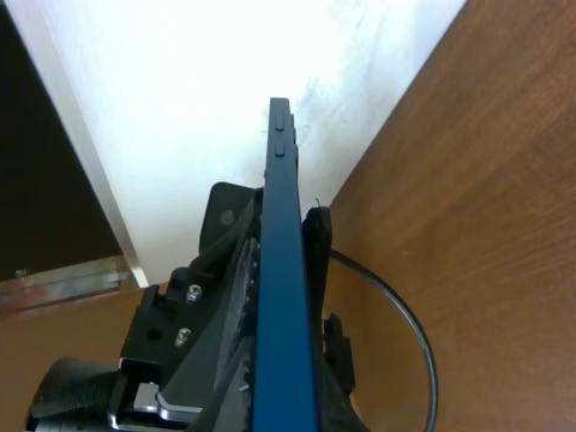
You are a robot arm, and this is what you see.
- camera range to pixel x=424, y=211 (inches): 19.3
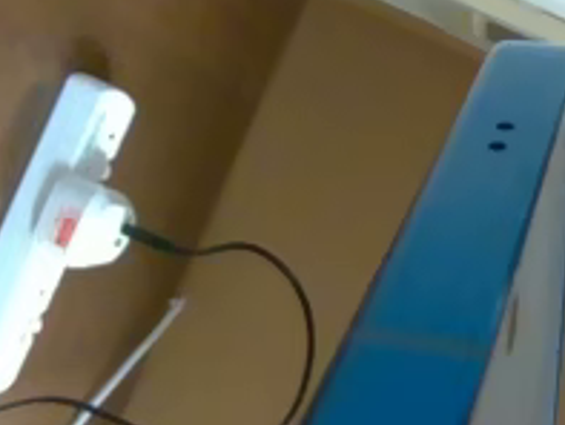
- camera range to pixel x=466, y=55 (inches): 36.8
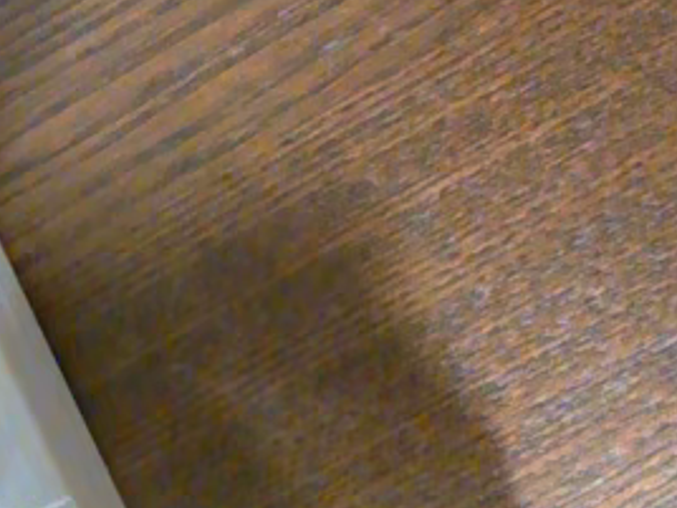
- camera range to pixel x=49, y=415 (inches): 4.4
